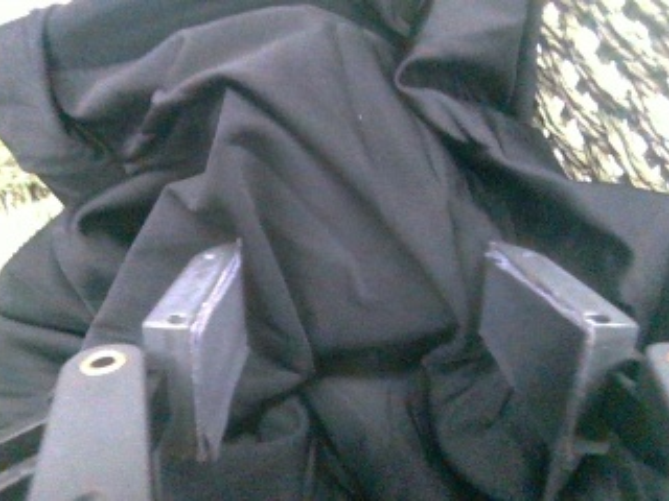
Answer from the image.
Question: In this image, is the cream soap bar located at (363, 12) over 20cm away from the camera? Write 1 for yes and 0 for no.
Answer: No cream soap bar visible.

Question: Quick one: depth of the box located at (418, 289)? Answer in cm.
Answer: No box visible.

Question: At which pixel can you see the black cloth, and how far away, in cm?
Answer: (343, 209), 9.6cm

